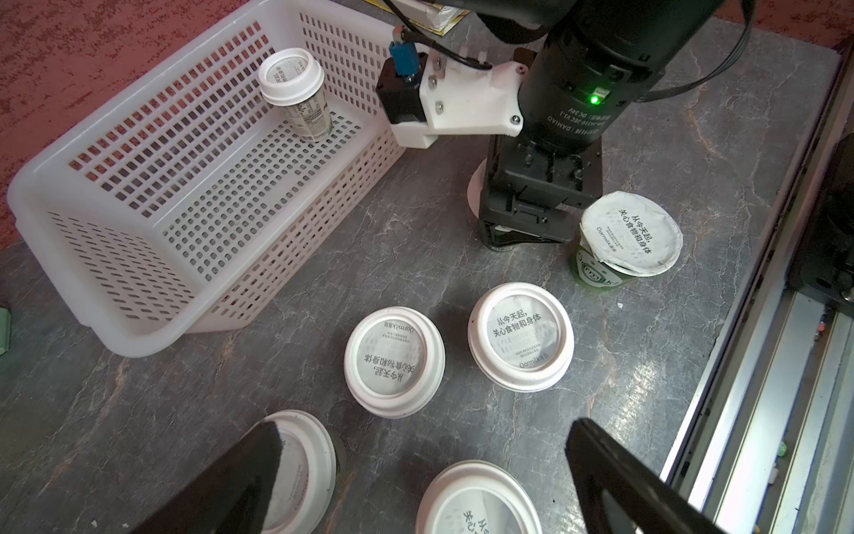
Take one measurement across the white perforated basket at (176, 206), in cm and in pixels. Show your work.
Actual size ≈ 25.8 cm
Edge pixels: (157, 66), (300, 265)
Size in pixels = √((300 - 157)² + (265 - 66)²) = 245 px
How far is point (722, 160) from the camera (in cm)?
33.1
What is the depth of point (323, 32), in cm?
35.7
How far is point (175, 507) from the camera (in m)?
0.062
